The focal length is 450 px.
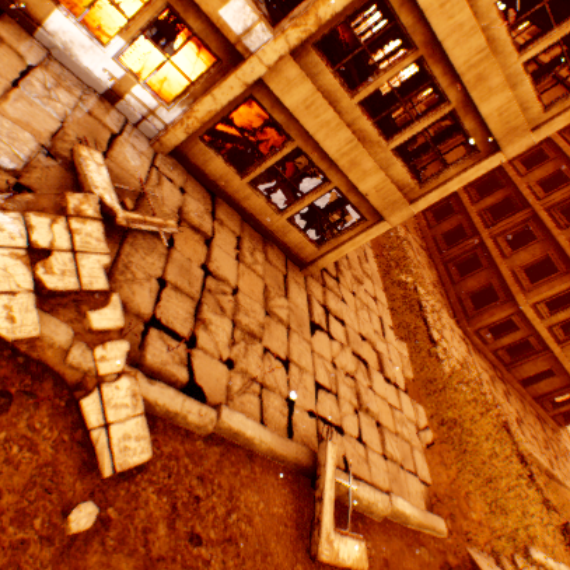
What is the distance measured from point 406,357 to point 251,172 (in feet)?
29.0

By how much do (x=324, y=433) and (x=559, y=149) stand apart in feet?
79.9

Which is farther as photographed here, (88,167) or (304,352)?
(304,352)

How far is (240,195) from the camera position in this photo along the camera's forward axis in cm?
1028

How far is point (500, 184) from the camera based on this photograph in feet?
87.3

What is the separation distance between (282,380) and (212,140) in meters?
5.79

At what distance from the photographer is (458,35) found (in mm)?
7566

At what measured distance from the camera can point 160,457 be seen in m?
6.21

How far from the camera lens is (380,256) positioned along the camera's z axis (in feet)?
61.9

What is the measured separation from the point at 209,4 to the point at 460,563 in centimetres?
1306

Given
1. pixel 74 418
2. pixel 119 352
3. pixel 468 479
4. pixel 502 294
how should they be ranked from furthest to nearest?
pixel 502 294, pixel 468 479, pixel 119 352, pixel 74 418

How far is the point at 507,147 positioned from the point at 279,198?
5.68m

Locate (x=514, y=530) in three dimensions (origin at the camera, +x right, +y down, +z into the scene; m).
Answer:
(6.49, 6.77, 13.25)

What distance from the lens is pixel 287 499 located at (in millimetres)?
7784

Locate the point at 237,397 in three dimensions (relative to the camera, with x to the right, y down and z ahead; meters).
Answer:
(-0.76, 1.80, 7.77)

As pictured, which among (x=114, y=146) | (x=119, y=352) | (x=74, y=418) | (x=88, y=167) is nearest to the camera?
(x=74, y=418)

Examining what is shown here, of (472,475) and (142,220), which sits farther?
(472,475)

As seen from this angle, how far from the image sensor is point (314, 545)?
7.55m

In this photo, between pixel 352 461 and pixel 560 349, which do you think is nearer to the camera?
pixel 352 461

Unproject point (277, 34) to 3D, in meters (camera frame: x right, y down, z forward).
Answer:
(-0.12, -4.47, 7.49)

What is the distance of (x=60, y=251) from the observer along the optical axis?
5946 mm

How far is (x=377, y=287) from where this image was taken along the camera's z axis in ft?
54.0

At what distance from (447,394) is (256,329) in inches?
387
